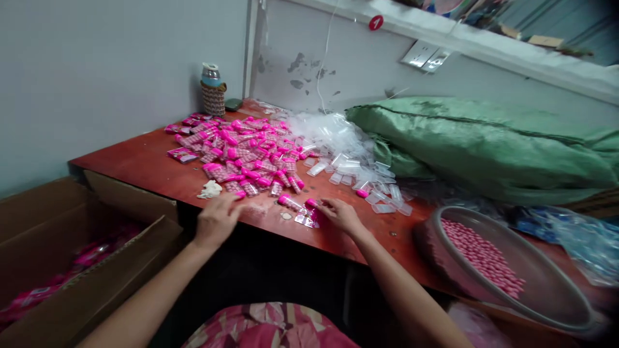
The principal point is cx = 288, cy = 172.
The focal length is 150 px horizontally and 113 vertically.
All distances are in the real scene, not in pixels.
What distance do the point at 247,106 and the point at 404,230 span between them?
1039mm

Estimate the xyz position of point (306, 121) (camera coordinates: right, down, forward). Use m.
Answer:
(0.091, -0.337, 0.748)

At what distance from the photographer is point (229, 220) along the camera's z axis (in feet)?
0.938

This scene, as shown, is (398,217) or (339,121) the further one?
(339,121)

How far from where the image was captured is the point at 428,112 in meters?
0.538

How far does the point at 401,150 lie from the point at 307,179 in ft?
1.243

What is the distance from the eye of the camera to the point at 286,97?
89.6cm

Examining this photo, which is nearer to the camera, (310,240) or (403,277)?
(403,277)

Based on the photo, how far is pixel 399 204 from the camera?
0.526 m

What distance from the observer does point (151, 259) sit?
347 millimetres

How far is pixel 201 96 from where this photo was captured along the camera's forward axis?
0.597 m

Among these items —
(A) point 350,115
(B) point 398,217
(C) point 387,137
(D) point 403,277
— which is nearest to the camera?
(D) point 403,277

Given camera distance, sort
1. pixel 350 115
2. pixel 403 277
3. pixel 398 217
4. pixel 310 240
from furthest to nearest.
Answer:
1. pixel 350 115
2. pixel 398 217
3. pixel 310 240
4. pixel 403 277

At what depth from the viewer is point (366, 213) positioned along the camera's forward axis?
467mm

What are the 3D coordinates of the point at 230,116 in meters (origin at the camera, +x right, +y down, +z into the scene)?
(-0.262, -0.343, 0.690)

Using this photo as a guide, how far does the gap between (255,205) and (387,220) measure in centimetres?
42.8

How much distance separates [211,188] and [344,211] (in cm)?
33.8

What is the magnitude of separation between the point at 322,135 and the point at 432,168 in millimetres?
452

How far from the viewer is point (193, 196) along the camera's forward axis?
0.377m

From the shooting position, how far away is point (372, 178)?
565 millimetres

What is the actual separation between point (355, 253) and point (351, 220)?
12.1cm

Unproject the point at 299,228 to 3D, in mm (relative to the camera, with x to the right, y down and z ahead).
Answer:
(29, 187, 382)

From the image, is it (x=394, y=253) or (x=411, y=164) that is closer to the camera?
(x=394, y=253)
